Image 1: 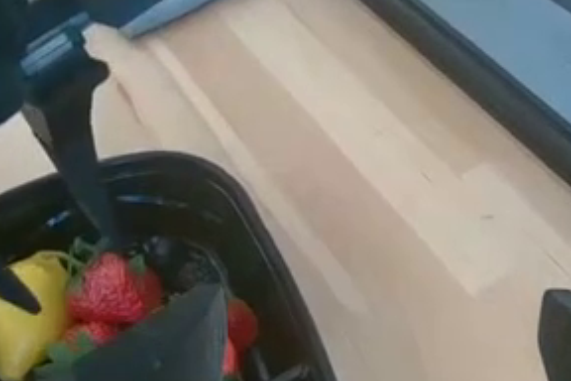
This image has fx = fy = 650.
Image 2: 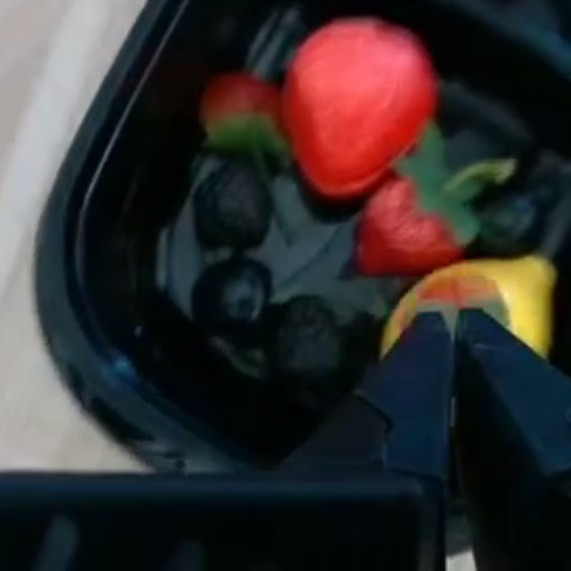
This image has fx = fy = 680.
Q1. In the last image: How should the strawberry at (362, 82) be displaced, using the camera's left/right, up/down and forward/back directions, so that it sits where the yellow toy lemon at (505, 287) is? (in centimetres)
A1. 3.8 centimetres to the right, 5.6 centimetres down and 0.3 centimetres back

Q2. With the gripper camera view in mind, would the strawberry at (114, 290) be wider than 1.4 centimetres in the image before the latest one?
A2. yes

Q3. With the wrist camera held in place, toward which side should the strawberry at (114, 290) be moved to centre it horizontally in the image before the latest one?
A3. right

